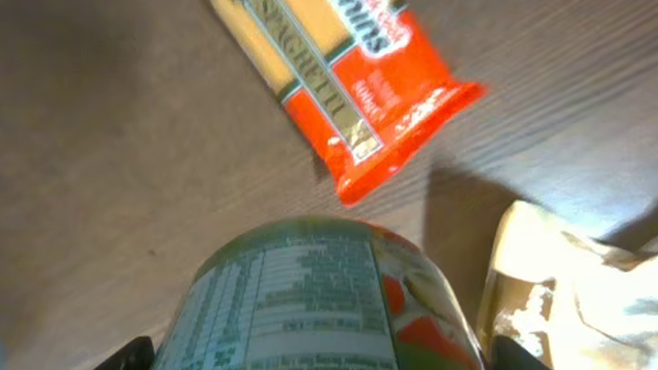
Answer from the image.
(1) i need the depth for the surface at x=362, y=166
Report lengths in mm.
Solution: 253
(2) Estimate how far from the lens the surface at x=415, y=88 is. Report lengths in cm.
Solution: 24.0
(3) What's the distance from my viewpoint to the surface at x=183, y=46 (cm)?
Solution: 26.6
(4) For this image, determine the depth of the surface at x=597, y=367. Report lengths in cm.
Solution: 26.1
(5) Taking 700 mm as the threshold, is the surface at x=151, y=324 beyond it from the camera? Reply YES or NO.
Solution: NO
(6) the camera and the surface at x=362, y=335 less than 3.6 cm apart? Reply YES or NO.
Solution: NO
